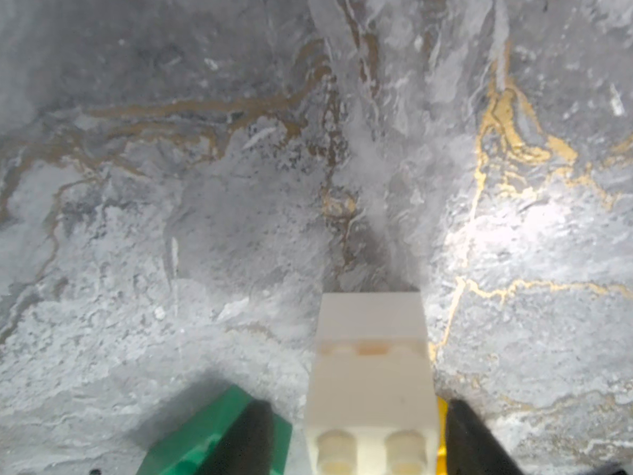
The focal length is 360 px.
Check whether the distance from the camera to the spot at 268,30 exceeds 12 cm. nope
